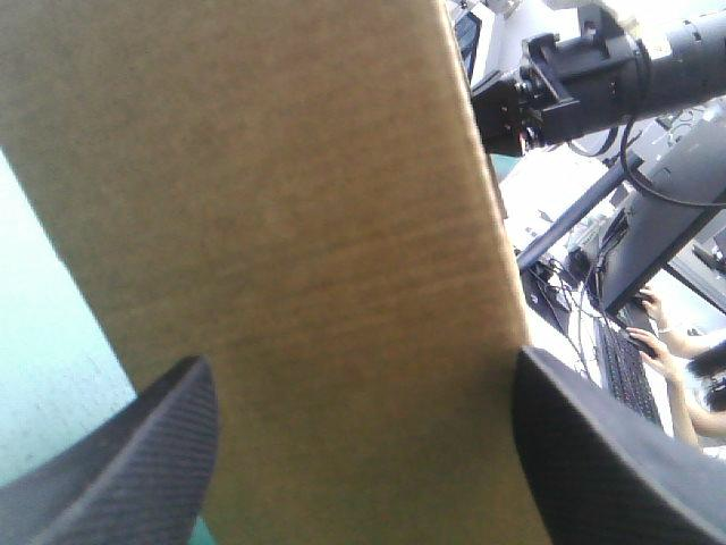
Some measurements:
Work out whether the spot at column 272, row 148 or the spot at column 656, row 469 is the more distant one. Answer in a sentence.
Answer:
Measured from the camera, the farther of the spot at column 272, row 148 and the spot at column 656, row 469 is the spot at column 272, row 148.
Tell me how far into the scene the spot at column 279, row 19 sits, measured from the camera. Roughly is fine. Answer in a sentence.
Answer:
The range from the camera to the spot at column 279, row 19 is 10 centimetres.
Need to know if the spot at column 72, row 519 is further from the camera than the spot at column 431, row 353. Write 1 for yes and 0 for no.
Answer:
0
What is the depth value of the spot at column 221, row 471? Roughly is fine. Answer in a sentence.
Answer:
The spot at column 221, row 471 sits 13 centimetres from the camera.
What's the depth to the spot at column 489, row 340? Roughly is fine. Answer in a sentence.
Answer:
From the lens, the spot at column 489, row 340 is about 12 centimetres away.
